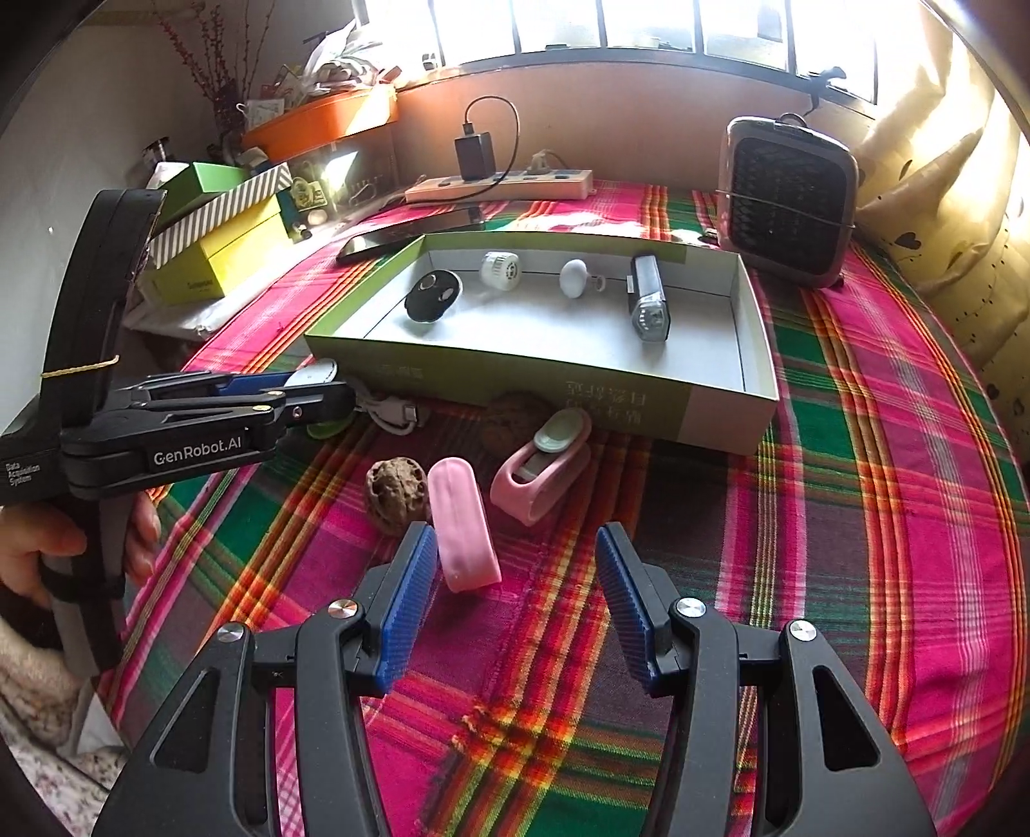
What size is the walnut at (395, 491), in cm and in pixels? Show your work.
Physical size ≈ 3.0 cm
Edges: (393, 459), (399, 535)
Size in the image = √((399 − 393)² + (535 − 459)²) = 76 px
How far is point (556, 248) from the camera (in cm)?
26.3
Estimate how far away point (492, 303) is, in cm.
26.1
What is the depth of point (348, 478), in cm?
18.0
